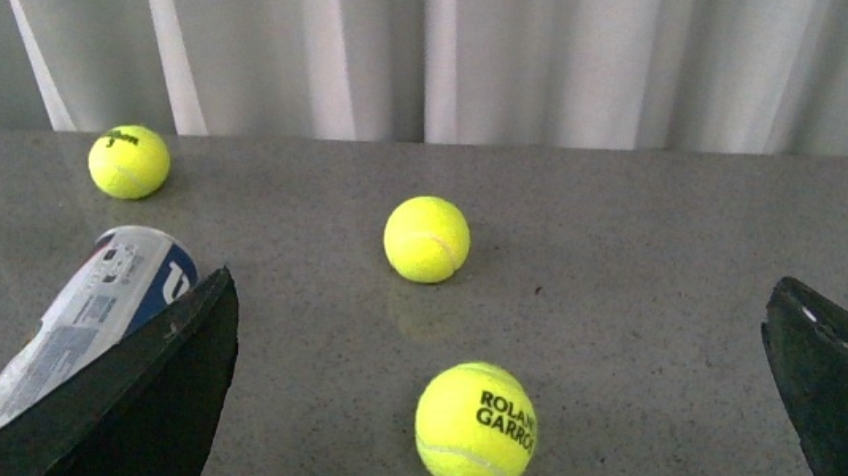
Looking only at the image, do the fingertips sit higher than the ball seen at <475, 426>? Yes.
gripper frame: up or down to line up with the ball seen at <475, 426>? Down.
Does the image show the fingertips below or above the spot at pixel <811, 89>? Below.
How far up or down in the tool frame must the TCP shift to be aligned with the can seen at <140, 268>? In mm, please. 211 millimeters down.
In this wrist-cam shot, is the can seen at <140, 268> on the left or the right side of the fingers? Left.
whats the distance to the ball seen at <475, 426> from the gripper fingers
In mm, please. 262 millimeters.
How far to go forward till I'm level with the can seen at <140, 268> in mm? 248 millimeters.
